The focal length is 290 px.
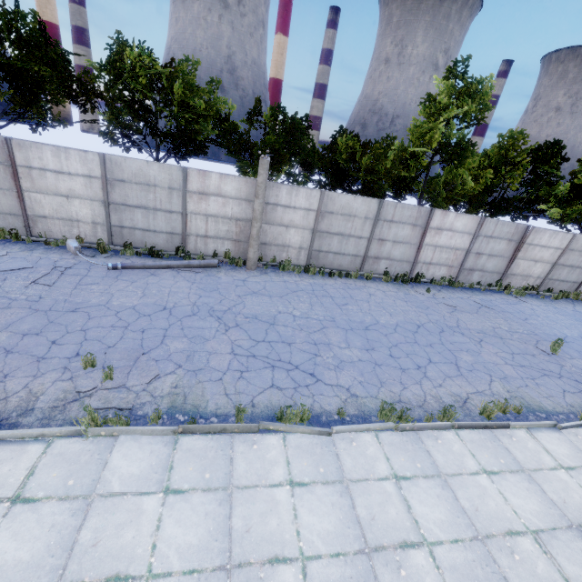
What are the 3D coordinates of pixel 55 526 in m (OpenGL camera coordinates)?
(-3.17, -3.18, -3.92)

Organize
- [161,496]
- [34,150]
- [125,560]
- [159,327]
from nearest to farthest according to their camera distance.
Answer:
[125,560] → [161,496] → [159,327] → [34,150]

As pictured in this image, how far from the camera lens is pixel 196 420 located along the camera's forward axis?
5742mm

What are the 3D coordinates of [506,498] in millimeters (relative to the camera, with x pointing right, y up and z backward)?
(4007, -3855, -5398)

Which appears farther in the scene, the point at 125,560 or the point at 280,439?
the point at 280,439

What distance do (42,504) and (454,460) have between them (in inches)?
280

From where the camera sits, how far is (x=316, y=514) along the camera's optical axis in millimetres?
4609

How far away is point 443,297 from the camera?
45.9ft

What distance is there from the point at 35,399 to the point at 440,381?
9.47 metres

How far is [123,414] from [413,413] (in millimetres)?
6301

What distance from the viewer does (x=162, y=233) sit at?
42.1 feet

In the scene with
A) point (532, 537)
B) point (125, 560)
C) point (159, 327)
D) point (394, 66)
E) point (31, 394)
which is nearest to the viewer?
point (125, 560)

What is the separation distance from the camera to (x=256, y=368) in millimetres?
7371

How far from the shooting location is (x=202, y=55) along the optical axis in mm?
61000

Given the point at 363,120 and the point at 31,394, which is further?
the point at 363,120

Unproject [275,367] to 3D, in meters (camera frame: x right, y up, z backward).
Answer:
(-0.39, -1.99, -7.52)

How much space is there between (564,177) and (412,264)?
16900 mm

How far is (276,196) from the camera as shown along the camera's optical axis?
12.9 meters

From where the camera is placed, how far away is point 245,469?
199 inches

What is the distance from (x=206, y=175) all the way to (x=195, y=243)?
3.02m

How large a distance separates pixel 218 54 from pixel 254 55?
8.48 meters

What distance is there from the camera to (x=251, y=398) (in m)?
6.47
